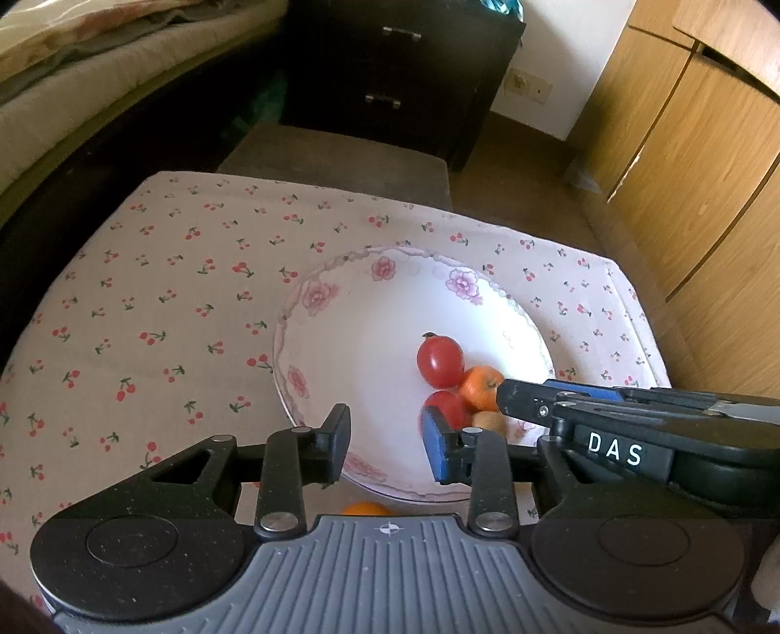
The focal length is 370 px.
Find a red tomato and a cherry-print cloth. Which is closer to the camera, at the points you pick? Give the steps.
Red tomato: at (439, 355), depth ≈ 22.7 cm
Cherry-print cloth: at (142, 355), depth ≈ 20.4 cm
Depths: 20.4 < 22.7
Answer: cherry-print cloth
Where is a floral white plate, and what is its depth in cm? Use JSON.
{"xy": [347, 335], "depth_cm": 24.8}
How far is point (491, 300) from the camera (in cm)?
27.7
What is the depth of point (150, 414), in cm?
18.5
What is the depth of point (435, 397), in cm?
21.6
